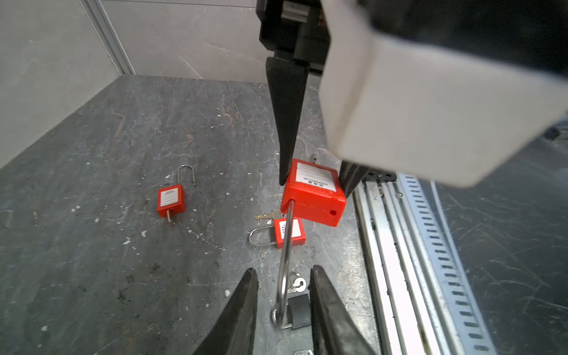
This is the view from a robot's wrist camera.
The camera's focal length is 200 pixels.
Which of the point at (353, 235) or the point at (52, 150) is the shorter distance from the camera?
point at (353, 235)
Is the distance from the camera to the point at (89, 67) greater than the distance to the point at (274, 312)?
Yes
how far away is the point at (121, 318) from the point at (118, 92)
(Unit: cm) Digits only.
59.7
If I'm looking through this camera, how far away is the point at (116, 229)? (Unit: cm) Digits only.
32.4
Compute the depth of the point at (121, 318) in camera coordinates. (Unit: cm) Digits only.
25.2
Estimate the true distance between the point at (52, 150) and the point at (116, 229). (Unit: cm) Digits only.
29.0
What's the distance to the point at (118, 92) from the camera position? (Unit: cm) Digits only.
59.6
